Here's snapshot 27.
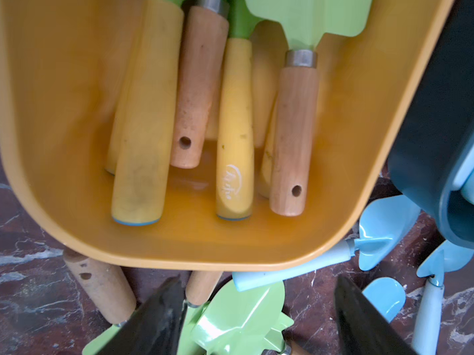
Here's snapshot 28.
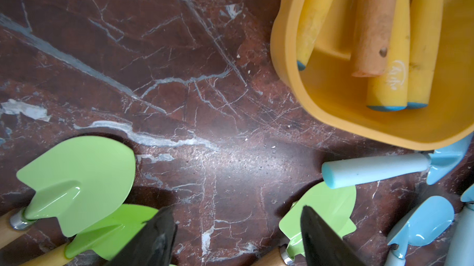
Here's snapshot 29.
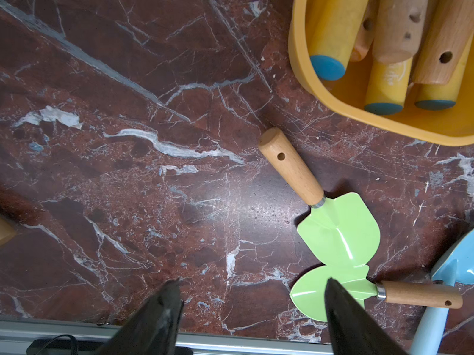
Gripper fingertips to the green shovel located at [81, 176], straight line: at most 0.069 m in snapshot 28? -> no
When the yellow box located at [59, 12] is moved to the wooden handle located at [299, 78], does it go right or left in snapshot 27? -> right
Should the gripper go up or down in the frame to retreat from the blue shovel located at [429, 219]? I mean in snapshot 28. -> up
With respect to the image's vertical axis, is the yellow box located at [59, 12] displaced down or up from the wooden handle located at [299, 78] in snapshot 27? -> up
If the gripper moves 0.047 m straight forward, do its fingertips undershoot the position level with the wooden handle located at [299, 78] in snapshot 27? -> yes
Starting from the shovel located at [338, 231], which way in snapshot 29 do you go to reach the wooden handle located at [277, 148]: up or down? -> up
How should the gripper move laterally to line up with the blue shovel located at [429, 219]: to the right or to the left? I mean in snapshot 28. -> right
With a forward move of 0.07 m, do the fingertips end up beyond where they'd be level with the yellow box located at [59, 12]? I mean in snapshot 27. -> yes
